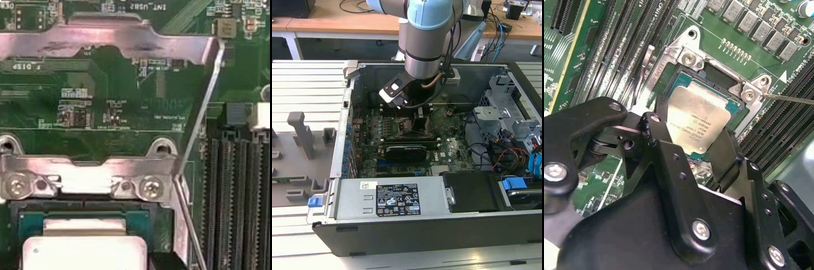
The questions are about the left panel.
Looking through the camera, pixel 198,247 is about 173 mm away.
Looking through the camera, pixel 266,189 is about 171 mm away.
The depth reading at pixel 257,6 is 168 mm.
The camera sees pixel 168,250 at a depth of 170 mm.
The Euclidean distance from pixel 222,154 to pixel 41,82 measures 70 mm.
